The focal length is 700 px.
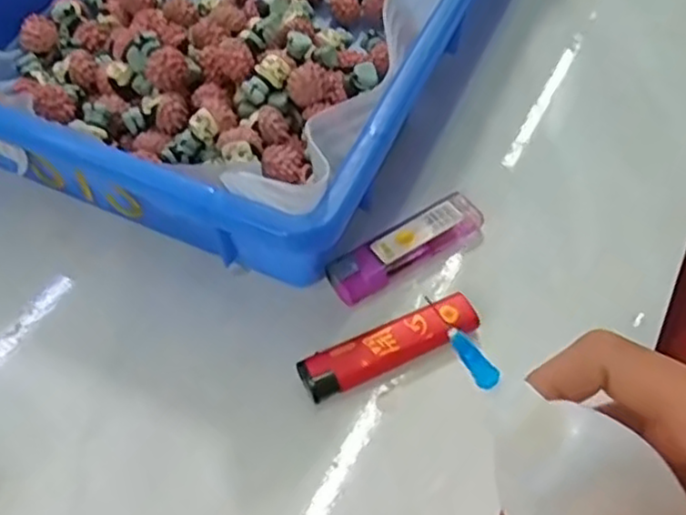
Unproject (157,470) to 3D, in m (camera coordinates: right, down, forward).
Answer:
(-0.071, 0.082, 0.271)

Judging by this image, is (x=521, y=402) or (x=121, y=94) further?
(x=121, y=94)

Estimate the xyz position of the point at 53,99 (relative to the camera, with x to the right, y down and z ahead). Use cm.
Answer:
(-13.5, -7.4, 32.8)

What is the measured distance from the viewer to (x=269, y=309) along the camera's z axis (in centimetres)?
30.8

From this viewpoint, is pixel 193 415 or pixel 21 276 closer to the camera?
pixel 193 415

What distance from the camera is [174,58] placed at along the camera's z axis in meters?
0.326

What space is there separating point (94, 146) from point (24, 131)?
1.30 inches

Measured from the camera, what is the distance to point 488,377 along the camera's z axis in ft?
0.579

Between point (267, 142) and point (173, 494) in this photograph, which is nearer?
point (173, 494)

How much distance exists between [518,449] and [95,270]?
8.41 inches

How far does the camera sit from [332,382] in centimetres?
28.0

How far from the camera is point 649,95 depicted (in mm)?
403

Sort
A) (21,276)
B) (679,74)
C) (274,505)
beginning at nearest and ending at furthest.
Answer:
(274,505) → (21,276) → (679,74)

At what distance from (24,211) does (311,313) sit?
151 millimetres

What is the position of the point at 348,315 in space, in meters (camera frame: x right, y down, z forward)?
(0.002, 0.026, 0.310)

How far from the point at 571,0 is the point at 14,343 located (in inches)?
14.81

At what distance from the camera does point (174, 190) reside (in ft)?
0.905

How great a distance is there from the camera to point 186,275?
1.035 feet

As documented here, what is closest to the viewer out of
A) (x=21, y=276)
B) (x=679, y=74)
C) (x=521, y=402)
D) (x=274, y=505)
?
(x=521, y=402)

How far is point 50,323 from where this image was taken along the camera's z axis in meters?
0.305

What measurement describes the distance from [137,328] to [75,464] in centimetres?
6.1

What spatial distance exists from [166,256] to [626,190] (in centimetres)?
23.4

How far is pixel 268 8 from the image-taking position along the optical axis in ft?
1.303
